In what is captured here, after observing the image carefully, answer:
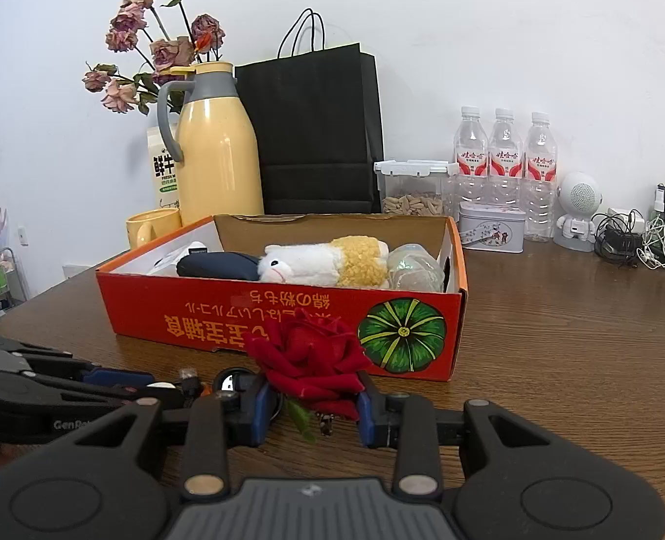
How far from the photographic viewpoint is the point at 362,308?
238 mm

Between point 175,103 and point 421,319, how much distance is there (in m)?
0.659

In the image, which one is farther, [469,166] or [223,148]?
[469,166]

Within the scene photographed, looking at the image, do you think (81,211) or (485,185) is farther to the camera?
(81,211)

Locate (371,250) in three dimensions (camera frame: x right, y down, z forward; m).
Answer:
(0.034, -0.017, 0.315)

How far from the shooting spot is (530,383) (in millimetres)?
234

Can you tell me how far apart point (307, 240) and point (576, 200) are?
45.9cm

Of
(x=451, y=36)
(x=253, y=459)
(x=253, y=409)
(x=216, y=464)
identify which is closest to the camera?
(x=216, y=464)

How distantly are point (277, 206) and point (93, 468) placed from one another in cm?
62.9

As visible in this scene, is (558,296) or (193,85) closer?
(558,296)

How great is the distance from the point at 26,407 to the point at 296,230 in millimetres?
404

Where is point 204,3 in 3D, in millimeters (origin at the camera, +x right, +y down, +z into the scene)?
(-290, -642, 653)

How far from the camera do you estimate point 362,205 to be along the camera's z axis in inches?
23.48

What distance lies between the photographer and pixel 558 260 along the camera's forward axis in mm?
486

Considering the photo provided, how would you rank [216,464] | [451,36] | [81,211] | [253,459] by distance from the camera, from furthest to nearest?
[81,211]
[451,36]
[253,459]
[216,464]

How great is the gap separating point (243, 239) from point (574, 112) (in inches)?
24.46

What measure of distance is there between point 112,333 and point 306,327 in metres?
0.301

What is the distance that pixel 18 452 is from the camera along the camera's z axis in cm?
16.2

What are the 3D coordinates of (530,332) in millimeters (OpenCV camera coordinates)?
(187, 56, 303)

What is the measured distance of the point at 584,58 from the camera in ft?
1.519

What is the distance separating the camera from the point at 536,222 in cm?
57.0

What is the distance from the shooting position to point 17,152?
3.525 feet

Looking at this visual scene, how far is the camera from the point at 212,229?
49.9 cm
